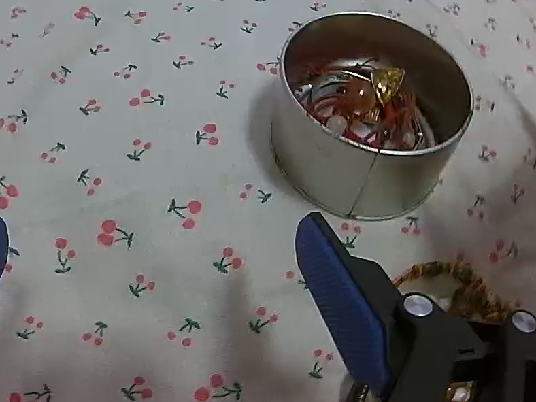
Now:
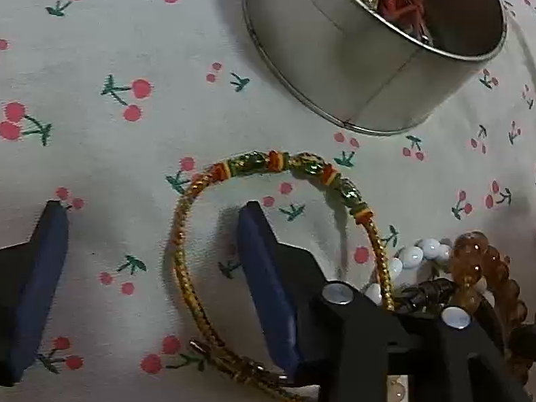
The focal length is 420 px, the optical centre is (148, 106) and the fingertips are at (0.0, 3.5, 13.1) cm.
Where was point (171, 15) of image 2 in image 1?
[214, 154]
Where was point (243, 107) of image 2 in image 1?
[267, 213]
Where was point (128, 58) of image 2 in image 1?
[184, 187]
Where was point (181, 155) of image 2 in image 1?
[223, 246]
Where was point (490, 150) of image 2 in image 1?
[488, 215]
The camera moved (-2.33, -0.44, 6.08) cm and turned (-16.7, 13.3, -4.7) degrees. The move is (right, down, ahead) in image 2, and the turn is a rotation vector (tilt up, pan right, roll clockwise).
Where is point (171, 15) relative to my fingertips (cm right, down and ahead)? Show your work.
In image 1: (214, 154)
Lens distortion: small
With the camera's turn undone = (214, 154) rotated by (16.7, -13.3, 4.7) degrees = (116, 32)
Shift in x = 116 - 171 = -55 px
Pixels from centre = 116 - 148 = -32 px
Depth = (focal length · move right - pixels from centre · move ahead) / shift = (420 · (-2.33) - (-32) · 6.08) / (-55) = (-978.6 - (-194.56)) / (-55) = -784.04 / (-55) = 14.3 cm
Right of the camera = (x - centre x) · depth / focal length = (171 - 148) · 14.3 / 420 = 0.8 cm
Down from the camera = (y - centre y) · depth / focal length = (15 - 106) · 14.3 / 420 = -3.1 cm
Offset = (right, down, depth) - fingertips = (0.8, -3.1, 14.3) - (0.0, 3.5, 13.1) = (0.8, -6.6, 1.2) cm
Between the fingers? no
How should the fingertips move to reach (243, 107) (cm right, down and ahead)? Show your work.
In image 1: (267, 213)
Lens distortion: small
With the camera's turn undone = (267, 213) rotated by (16.7, -13.3, 4.7) degrees = (160, 91)
Shift in x = 160 - 243 = -83 px
Pixels from centre = 160 - 148 = 12 px
Depth = (focal length · move right - pixels from centre · move ahead) / shift = (420 · (-2.33) - 12 · 6.08) / (-83) = (-978.6 - 72.96) / (-83) = -1051.56 / (-83) = 12.7 cm
Right of the camera = (x - centre x) · depth / focal length = (243 - 148) · 12.7 / 420 = 2.9 cm
Down from the camera = (y - centre y) · depth / focal length = (107 - 106) · 12.7 / 420 = 0.0 cm
Offset = (right, down, depth) - fingertips = (2.9, 0.0, 12.7) - (0.0, 3.5, 13.1) = (2.9, -3.5, -0.4) cm
Between the fingers? no
